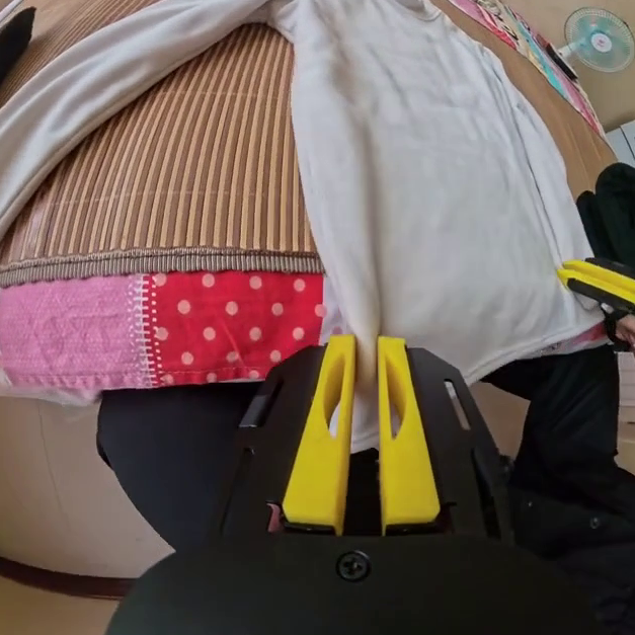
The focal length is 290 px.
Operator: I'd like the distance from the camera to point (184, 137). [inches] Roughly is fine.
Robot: 11 inches
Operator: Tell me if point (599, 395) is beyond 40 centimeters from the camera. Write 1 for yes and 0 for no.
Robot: 1
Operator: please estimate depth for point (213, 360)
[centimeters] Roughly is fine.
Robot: 28 centimeters
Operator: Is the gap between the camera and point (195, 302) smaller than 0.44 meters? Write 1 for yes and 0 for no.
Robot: 1
